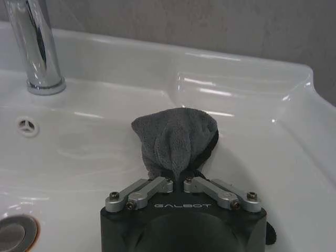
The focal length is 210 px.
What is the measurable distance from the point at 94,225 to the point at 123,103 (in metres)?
0.167

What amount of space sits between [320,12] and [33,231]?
1.620ft

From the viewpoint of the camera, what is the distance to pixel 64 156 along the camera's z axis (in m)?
0.273

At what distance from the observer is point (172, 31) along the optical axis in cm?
30.5

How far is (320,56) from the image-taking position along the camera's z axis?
1.086ft

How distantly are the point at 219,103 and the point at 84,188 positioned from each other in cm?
22.5

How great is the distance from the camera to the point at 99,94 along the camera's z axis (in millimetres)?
305

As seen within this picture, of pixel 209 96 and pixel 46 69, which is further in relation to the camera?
pixel 209 96

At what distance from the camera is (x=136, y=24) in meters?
0.300

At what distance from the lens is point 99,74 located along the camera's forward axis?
31.4 centimetres

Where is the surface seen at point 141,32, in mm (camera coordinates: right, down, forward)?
(-36, -143, 305)

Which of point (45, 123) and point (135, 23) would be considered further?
point (135, 23)

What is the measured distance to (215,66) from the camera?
0.311 meters

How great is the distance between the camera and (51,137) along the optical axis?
265mm

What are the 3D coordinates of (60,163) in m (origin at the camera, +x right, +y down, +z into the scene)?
(-0.142, 0.049, 0.273)

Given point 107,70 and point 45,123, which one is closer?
point 45,123

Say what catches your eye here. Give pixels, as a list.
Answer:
- towel (175,137)

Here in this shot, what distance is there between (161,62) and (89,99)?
0.118 m
